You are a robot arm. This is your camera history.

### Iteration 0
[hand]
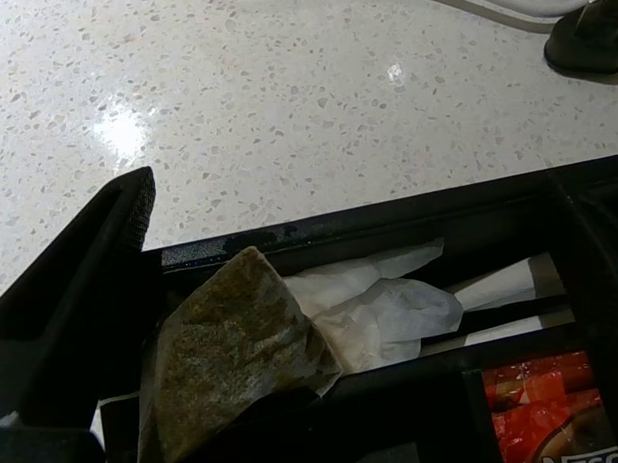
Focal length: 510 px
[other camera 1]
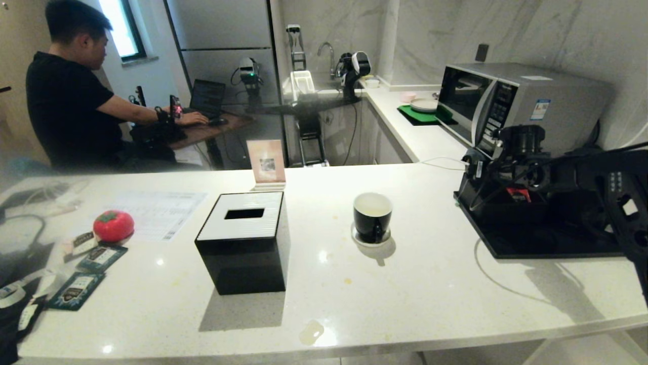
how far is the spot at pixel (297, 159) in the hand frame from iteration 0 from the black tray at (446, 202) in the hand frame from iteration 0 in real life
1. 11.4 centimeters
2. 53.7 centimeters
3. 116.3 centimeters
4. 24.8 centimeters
1


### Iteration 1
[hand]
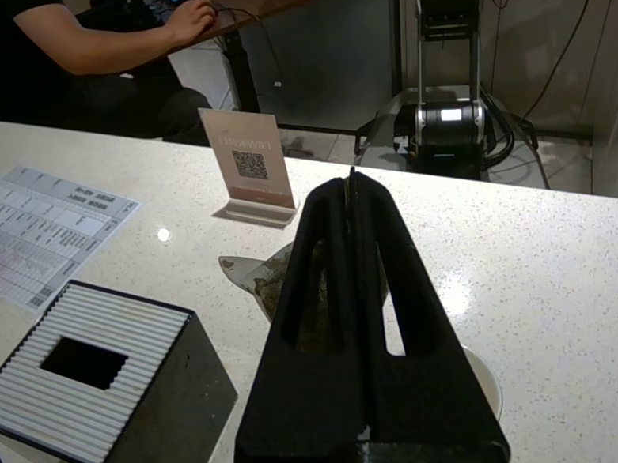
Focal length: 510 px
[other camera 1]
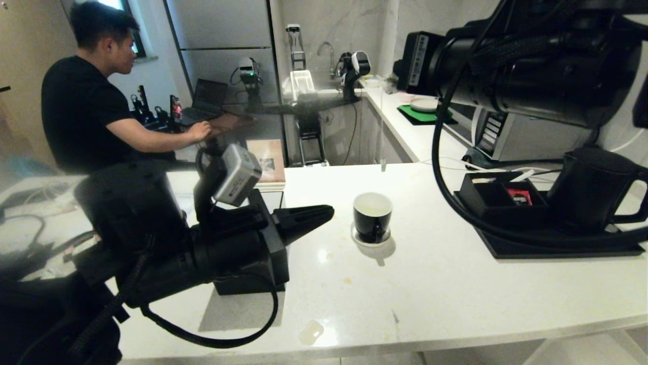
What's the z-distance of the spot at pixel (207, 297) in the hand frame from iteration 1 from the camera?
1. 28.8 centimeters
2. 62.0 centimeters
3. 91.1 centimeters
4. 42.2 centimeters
2

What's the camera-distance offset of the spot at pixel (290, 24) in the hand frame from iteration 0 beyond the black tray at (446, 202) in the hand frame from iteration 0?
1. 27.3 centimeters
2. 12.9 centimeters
2


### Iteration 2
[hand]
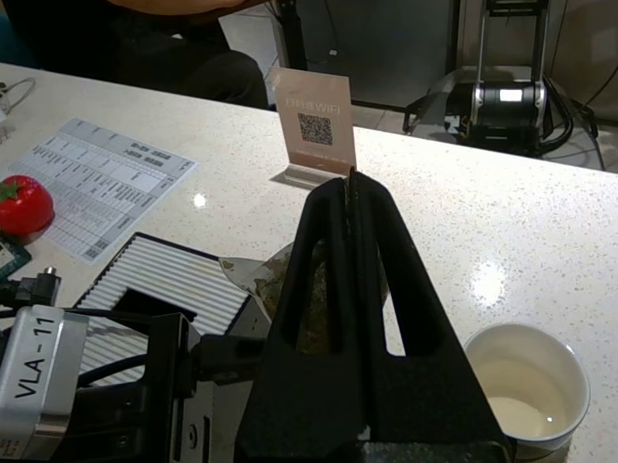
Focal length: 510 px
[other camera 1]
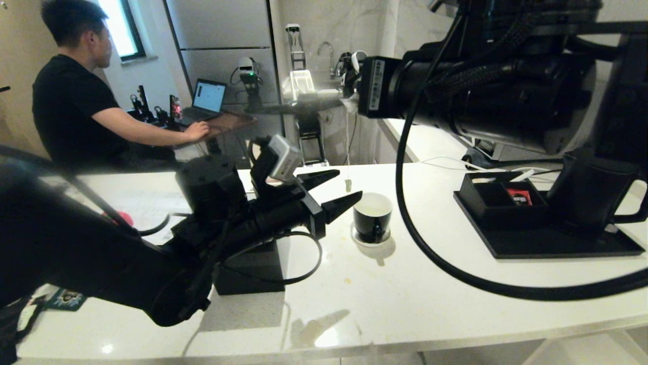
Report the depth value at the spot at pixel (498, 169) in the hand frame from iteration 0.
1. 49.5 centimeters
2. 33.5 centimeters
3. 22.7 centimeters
3

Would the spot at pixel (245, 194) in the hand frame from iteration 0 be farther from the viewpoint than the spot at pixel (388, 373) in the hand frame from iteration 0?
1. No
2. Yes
2

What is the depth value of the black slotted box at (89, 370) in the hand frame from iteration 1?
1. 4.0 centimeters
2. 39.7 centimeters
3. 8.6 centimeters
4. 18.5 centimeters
2

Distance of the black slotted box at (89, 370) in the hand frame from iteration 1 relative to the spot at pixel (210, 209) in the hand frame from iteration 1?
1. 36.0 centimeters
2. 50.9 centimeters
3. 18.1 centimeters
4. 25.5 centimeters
1

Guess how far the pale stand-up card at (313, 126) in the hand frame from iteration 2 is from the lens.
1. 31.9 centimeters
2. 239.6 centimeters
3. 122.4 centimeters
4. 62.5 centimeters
4

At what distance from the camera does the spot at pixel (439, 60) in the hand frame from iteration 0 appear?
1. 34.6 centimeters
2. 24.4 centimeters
2

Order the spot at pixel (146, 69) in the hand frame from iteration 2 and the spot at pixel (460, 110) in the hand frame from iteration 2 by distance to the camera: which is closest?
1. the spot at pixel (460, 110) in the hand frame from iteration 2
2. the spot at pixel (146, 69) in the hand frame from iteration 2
2

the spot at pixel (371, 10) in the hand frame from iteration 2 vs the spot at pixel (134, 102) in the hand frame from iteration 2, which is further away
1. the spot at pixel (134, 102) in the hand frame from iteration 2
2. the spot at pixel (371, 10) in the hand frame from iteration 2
2

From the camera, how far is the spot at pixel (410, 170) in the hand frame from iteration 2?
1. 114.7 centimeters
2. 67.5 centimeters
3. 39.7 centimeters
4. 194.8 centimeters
2

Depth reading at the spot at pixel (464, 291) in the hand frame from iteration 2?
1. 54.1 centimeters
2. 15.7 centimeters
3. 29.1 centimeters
1

